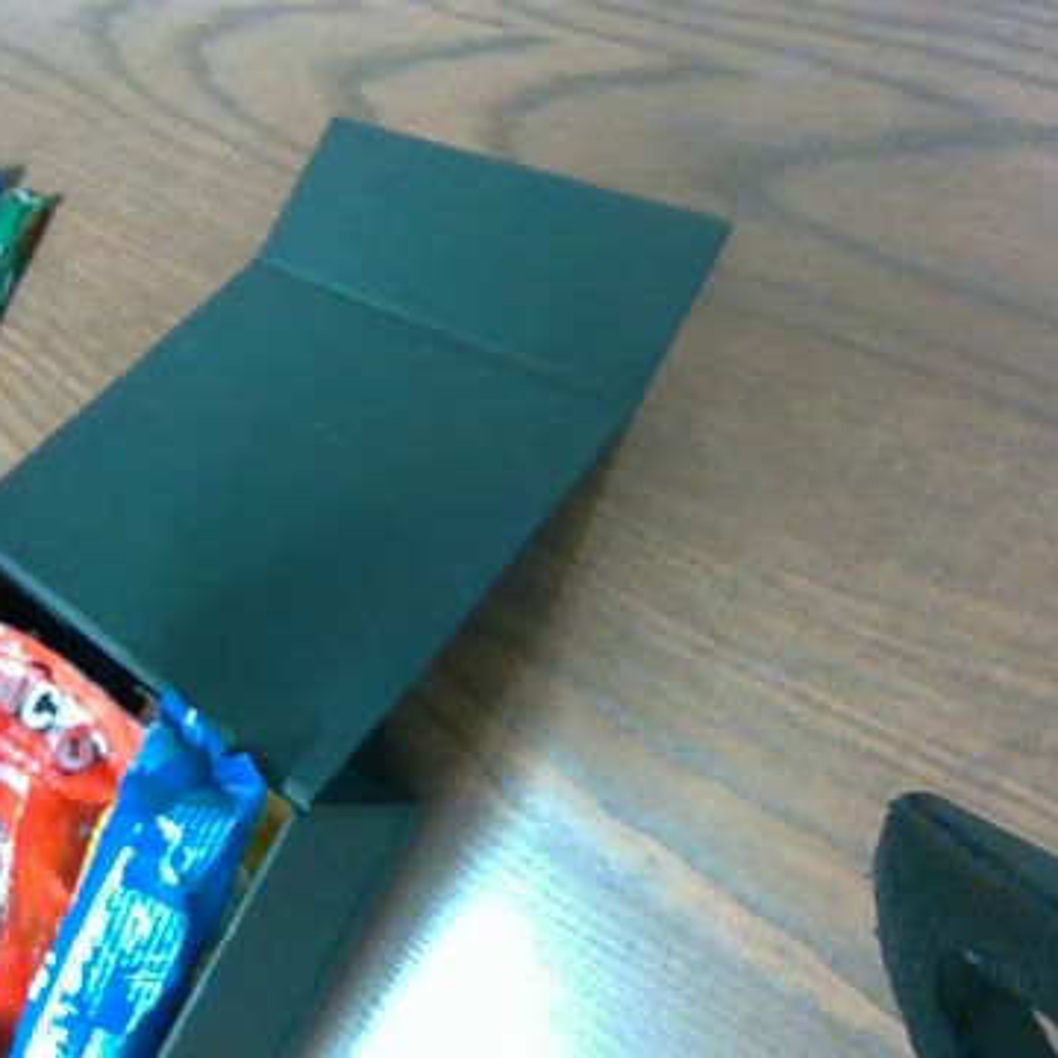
### how wide the lid is?
Approx. 25.2cm.

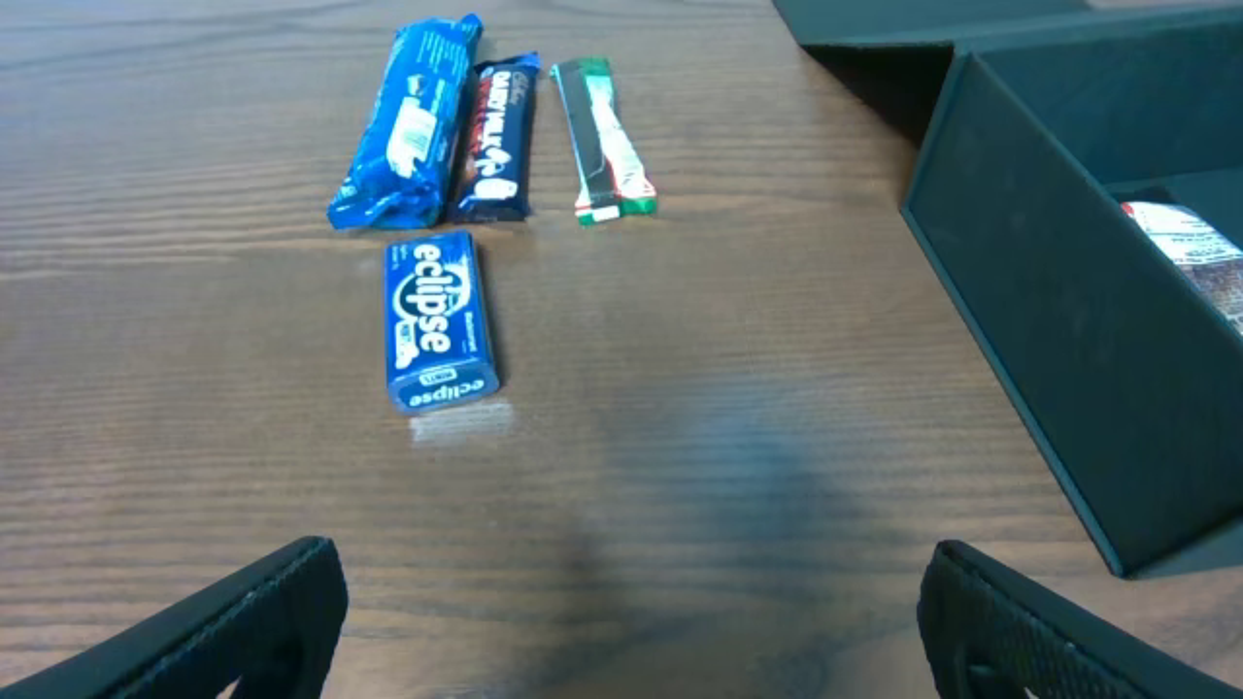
### how wide the blue Eclipse pack located at x=441, y=366 is?
Approx. 3.8cm.

